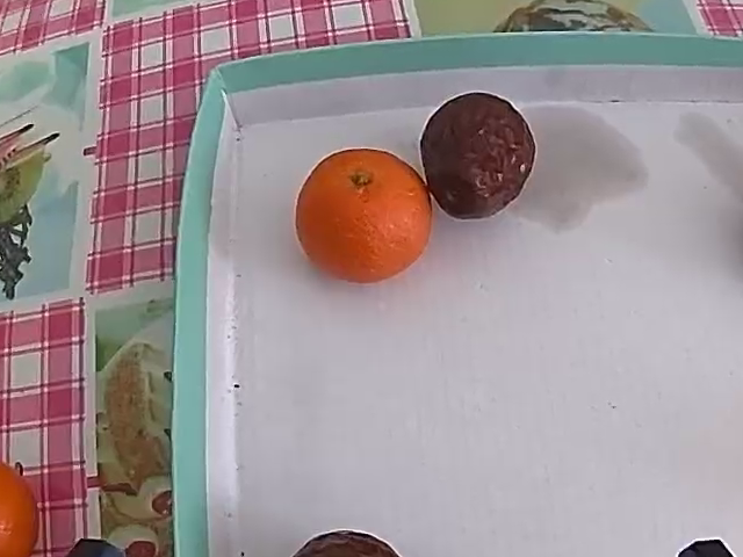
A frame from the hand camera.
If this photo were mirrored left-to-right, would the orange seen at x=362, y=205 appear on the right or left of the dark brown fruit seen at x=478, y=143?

right

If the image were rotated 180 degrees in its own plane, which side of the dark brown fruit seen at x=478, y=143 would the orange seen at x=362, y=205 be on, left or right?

right

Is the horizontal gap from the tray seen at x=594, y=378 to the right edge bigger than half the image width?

no

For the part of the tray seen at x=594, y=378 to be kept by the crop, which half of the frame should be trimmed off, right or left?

left

